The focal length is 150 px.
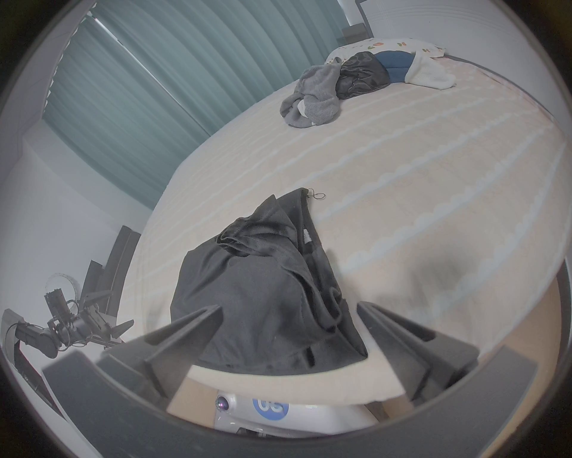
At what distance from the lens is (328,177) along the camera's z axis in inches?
8.95

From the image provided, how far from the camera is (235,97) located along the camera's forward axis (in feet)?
3.647

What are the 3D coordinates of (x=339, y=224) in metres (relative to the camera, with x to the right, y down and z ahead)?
(0.065, -0.006, 0.182)

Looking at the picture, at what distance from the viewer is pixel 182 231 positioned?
1.329ft

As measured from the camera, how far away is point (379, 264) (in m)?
0.138

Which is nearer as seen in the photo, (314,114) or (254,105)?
(314,114)

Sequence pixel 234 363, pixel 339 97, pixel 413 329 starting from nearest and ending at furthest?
1. pixel 413 329
2. pixel 234 363
3. pixel 339 97

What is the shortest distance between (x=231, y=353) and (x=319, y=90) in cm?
50.1

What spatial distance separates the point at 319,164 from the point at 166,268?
1.513 ft

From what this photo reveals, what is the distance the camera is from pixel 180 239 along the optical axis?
1.274 feet

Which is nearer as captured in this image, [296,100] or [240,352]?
[240,352]

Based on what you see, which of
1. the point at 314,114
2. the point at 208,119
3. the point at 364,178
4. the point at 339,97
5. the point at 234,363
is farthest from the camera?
the point at 208,119

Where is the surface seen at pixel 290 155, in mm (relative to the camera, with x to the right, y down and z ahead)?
(10, -158, 310)

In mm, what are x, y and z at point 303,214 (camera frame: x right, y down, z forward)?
(23, -21, 203)

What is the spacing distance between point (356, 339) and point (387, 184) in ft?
0.589

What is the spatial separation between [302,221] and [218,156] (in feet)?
1.950

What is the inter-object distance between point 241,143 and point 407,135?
1.713 ft

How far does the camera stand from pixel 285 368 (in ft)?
0.386

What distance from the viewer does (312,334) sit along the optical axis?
4.65 inches

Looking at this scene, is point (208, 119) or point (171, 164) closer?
point (208, 119)

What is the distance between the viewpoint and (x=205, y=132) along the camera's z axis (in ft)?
4.373

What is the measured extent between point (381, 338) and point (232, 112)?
1758 millimetres

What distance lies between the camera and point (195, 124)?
123.1cm
